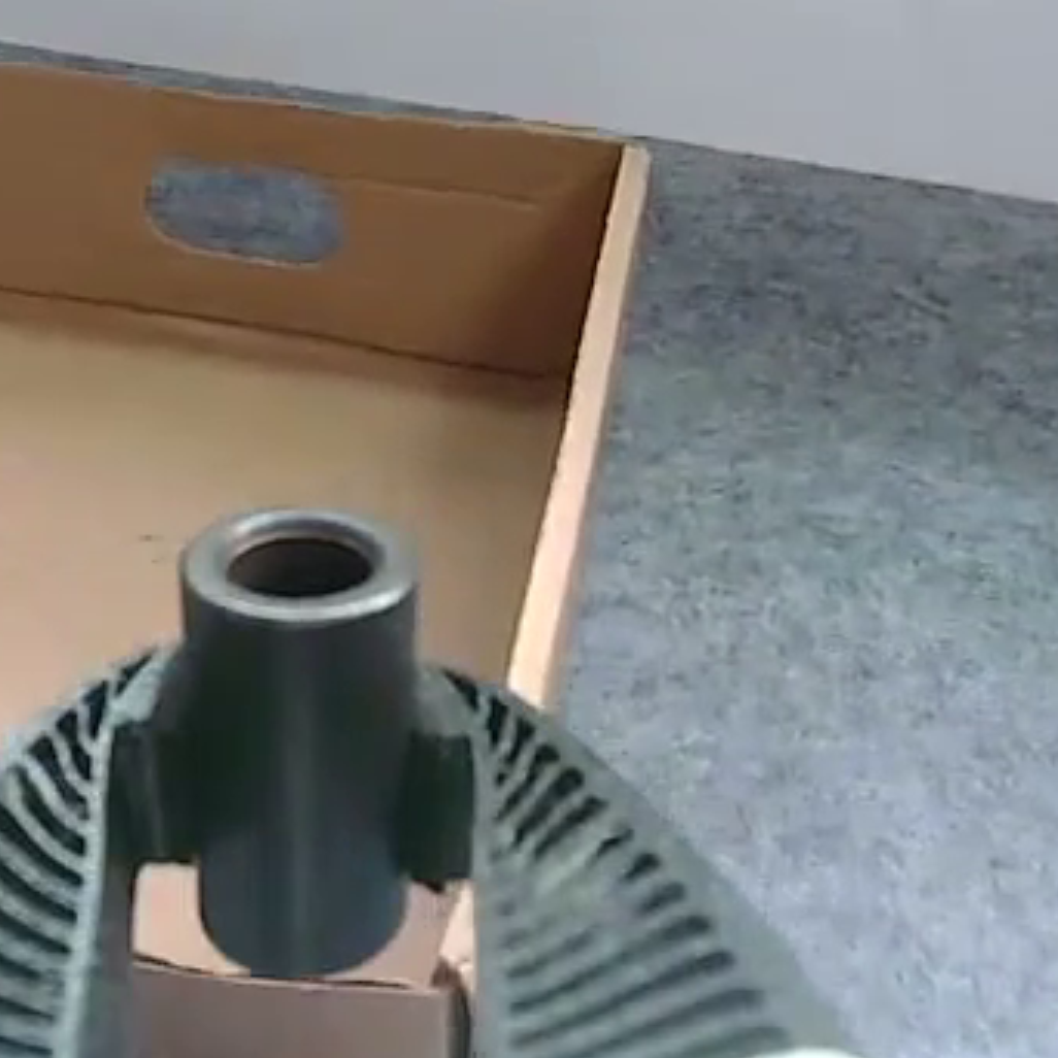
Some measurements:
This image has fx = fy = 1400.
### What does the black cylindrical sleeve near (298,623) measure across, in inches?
~0.7 in

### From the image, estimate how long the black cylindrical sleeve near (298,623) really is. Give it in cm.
~3.8 cm

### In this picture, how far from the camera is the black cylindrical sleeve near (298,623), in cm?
~10.4 cm

